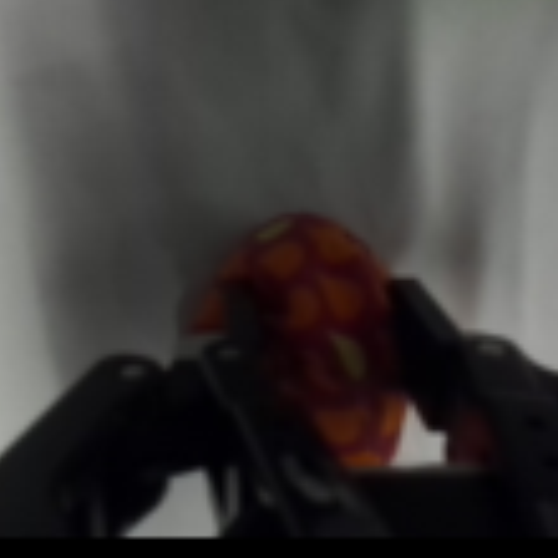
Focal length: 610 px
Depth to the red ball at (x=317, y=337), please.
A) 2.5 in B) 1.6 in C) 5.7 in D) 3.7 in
C) 5.7 in

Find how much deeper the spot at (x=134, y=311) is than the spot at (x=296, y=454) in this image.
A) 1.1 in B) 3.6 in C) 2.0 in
B) 3.6 in

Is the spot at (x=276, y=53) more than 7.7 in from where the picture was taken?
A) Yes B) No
B) No

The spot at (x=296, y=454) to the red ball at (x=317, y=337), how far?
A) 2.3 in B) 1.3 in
A) 2.3 in

